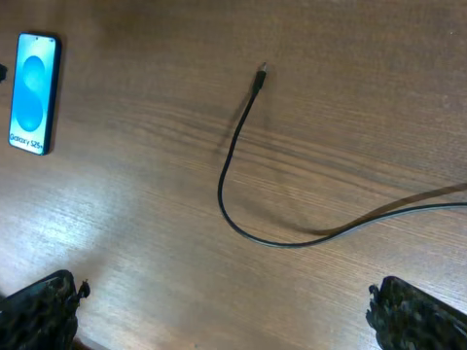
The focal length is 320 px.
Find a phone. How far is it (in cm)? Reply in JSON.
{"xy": [39, 50], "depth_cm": 42.1}
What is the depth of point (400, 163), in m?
0.285
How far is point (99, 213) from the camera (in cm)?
41.6
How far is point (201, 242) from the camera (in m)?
0.365
